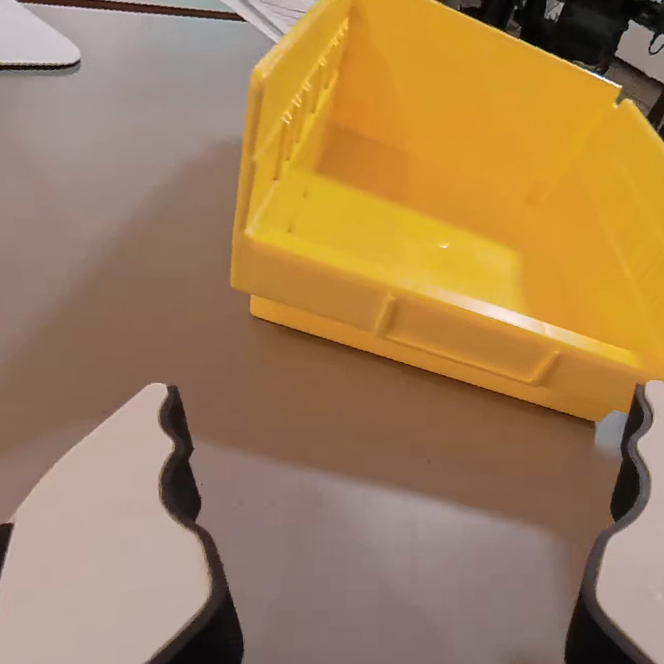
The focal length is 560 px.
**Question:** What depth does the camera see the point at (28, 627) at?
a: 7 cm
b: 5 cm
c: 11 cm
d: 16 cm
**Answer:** a: 7 cm

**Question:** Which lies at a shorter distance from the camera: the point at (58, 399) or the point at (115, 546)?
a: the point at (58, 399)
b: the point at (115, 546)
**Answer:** b: the point at (115, 546)

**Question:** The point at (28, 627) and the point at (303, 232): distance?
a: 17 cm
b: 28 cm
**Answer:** b: 28 cm

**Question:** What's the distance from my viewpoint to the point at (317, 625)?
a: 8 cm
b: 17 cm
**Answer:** b: 17 cm

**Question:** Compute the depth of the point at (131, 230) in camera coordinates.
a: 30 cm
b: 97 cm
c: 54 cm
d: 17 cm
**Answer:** a: 30 cm

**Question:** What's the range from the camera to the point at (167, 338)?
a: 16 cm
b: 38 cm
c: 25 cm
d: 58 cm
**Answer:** c: 25 cm

